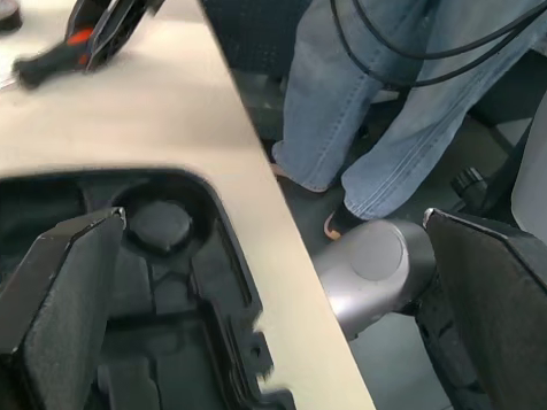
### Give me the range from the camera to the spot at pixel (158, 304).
approx. 22.1 cm

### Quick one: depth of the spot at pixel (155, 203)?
approx. 25.8 cm

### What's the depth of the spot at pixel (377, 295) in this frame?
approx. 41.5 cm

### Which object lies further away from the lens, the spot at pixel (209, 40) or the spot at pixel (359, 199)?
the spot at pixel (359, 199)

